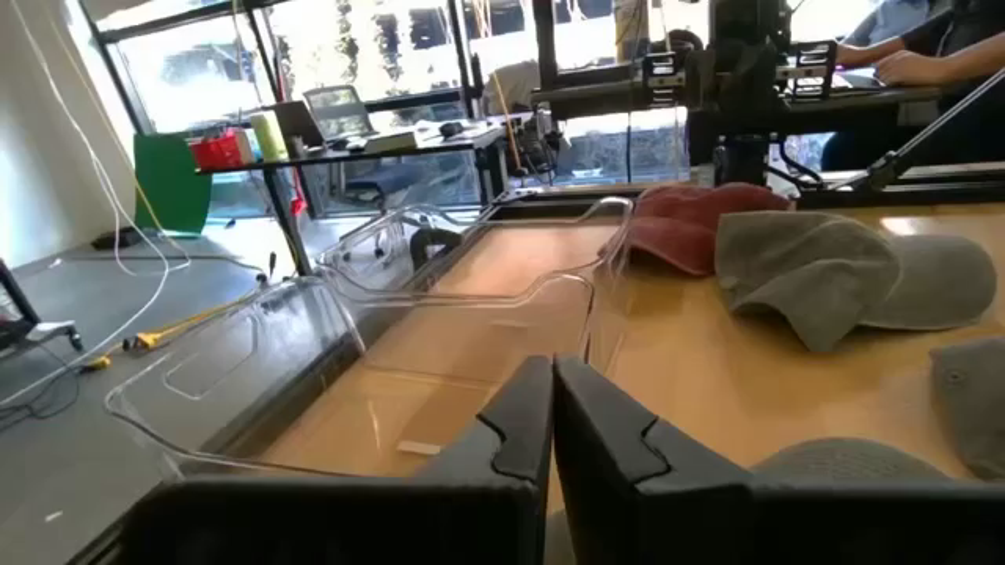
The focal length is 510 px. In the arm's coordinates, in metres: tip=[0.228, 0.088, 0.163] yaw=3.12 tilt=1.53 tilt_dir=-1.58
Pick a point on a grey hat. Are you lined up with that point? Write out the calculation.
Grey hat: pixel (968, 363)
Spot straight below the gripper: below the picture
Error right in the picture ≈ 0.255 m
Error up in the picture ≈ 0.175 m
Picture right, in the arm's axes = (cos(yaw), sin(yaw)) = (cos(3.12), sin(3.12)) = (-1.000, 0.022)
Picture up, in the arm's axes = (-sin(yaw), cos(yaw)) = (-0.022, -1.000)
Move = error right × picture right + error up × picture up = 0.255 × (-1.000, 0.022) + 0.175 × (-0.022, -1.000) = (-0.259, -0.169) m
Target = tip + move = (0.228, 0.088) + (-0.259, -0.169) = (-0.031, -0.081) m
Length of the move = √((-0.259)² + (-0.169)²) = 0.309 m
Lined up (within 0.02 m)? 0.309 ≥ 0.02, so no
